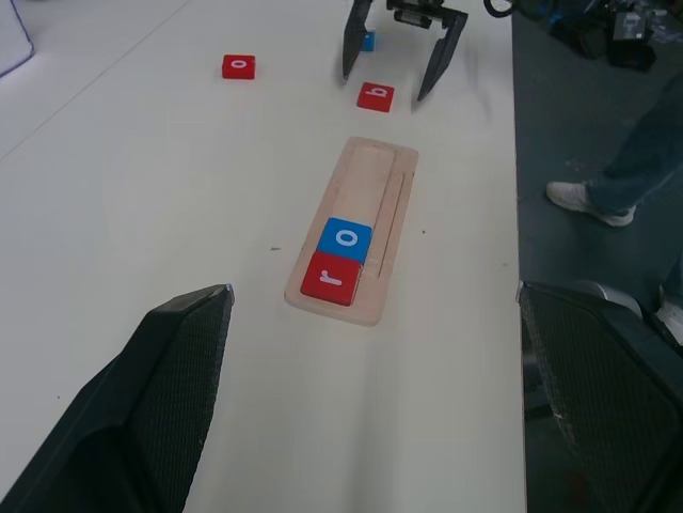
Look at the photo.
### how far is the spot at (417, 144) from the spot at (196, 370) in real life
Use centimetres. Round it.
33

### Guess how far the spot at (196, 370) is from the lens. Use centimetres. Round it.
8

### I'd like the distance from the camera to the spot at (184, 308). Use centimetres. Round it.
8

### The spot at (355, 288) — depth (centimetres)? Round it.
27

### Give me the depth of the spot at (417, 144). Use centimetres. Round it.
37

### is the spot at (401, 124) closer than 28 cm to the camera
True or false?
false

